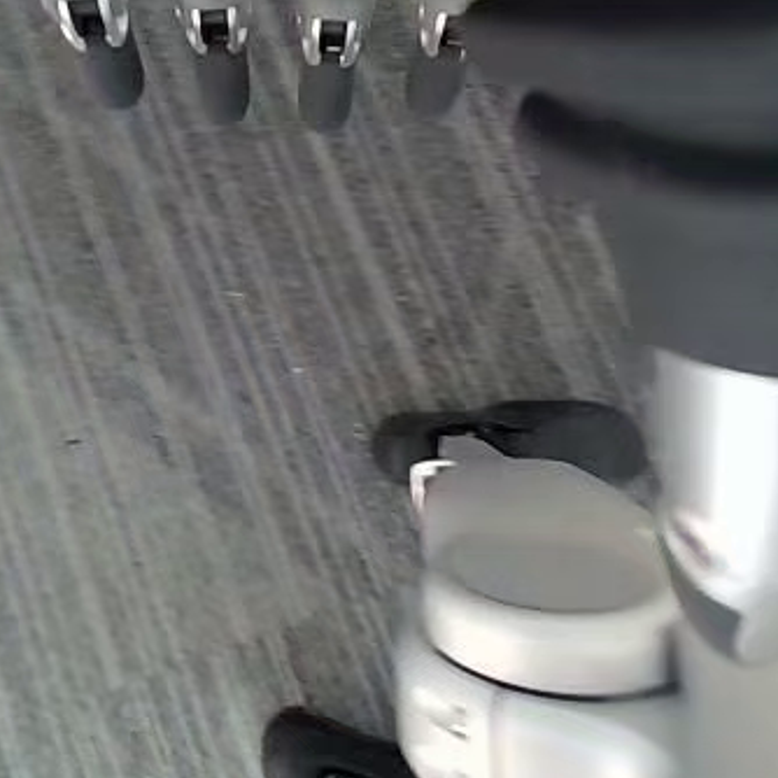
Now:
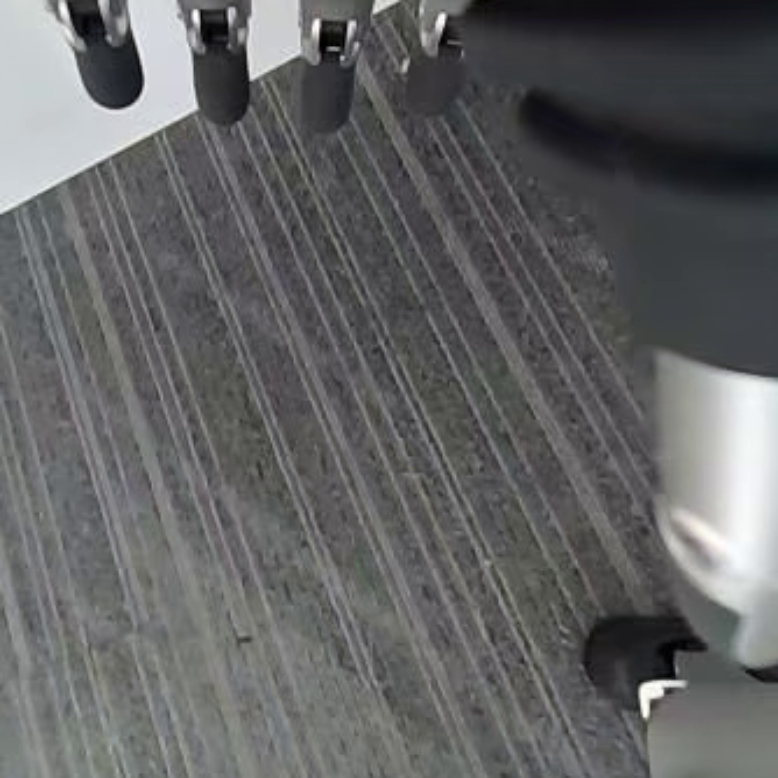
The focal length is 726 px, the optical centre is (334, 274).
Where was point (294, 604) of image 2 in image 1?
[121, 410]
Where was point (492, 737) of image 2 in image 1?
[290, 515]
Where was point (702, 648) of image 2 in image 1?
[464, 432]
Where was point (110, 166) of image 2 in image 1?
out of view
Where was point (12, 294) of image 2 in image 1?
out of view
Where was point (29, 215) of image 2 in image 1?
out of view
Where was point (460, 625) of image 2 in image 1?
[269, 423]
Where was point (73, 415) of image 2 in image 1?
out of view
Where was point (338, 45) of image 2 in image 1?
on the gripper
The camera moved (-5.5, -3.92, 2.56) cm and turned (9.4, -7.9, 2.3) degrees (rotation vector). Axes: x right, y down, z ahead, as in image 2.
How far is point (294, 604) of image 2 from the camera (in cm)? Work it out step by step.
Same point in image 1: (121, 410)
Lens distortion: small
With the camera's turn undone = (121, 410) rotated by (-9.4, 7.9, -2.3) degrees = (227, 539)
Disparity in x = 227 - 294 = -67 px
Pixels from centre = 227 - 334 = -107 px
Depth = (focal length * move right - pixels from centre * move ahead) / disparity = (726 * (-5.5) - (-107) * 2.56) / (-67) = (-3993 - (-273.92)) / (-67) = -3719.08 / (-67) = 55.5 cm
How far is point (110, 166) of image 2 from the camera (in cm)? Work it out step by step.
Same point in image 1: out of view, so can't triangulate
Depth by eye ~ 69.1 cm
